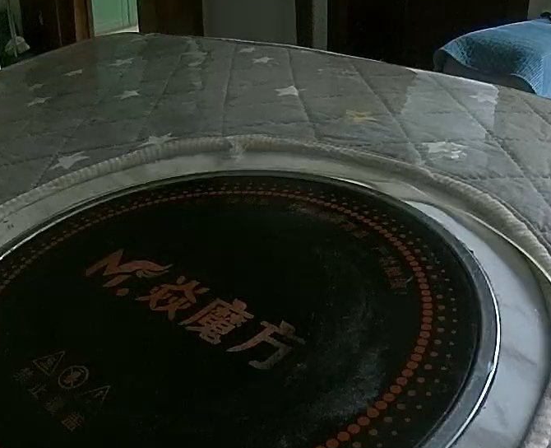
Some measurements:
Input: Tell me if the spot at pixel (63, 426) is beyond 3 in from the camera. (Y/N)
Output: Y
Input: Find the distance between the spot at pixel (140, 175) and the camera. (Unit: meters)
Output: about 0.347 m
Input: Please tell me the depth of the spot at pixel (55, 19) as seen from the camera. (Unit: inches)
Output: about 149.6 in
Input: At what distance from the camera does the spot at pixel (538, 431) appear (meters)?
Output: about 0.156 m
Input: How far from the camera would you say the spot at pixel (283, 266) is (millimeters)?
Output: about 251 mm
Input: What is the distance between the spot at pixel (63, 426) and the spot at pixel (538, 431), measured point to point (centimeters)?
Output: about 14.9 cm
